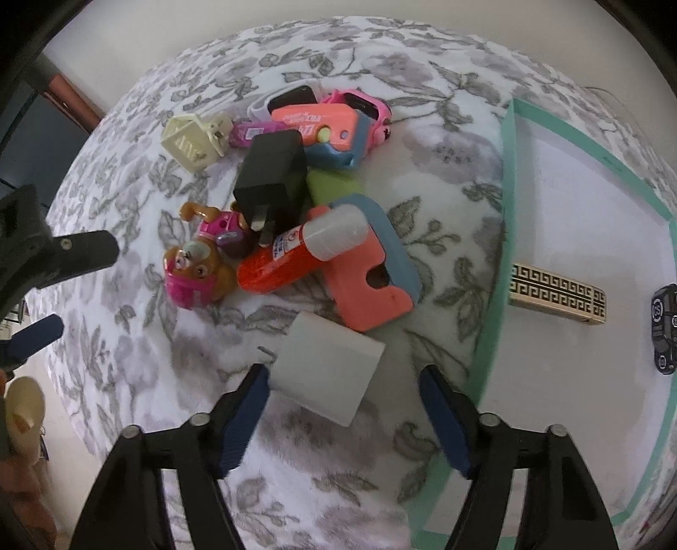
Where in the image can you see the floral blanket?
[125, 419]

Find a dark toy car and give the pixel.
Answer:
(664,334)

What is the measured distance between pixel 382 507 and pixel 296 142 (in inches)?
8.31

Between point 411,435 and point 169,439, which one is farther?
point 411,435

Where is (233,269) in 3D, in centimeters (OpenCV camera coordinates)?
(-6.5, -1.7, 14.4)

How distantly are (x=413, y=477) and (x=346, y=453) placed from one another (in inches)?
1.63

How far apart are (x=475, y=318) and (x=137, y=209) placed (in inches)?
11.70

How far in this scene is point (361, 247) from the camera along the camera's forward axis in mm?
125

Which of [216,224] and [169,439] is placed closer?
[169,439]

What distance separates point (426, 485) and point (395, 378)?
2.65 inches

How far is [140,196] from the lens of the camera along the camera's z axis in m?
0.19

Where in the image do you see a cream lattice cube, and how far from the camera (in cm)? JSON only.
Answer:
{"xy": [188, 142], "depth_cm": 14.7}

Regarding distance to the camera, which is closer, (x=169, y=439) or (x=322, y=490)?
(x=169, y=439)

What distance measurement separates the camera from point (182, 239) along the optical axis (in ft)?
0.55

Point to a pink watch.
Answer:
(367,111)

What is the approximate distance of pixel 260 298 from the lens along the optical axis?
0.486 feet

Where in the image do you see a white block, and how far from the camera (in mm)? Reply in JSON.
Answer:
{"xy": [326, 372], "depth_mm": 106}

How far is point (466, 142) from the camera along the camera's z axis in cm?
15.0

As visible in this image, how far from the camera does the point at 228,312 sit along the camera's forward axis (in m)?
0.15

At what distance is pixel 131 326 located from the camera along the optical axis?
6.32 inches

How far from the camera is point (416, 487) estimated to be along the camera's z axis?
0.377 feet

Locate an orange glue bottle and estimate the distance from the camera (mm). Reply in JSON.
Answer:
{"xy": [287, 262], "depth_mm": 117}

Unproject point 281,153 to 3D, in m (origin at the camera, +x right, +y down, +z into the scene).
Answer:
(-0.031, -0.073, 0.114)
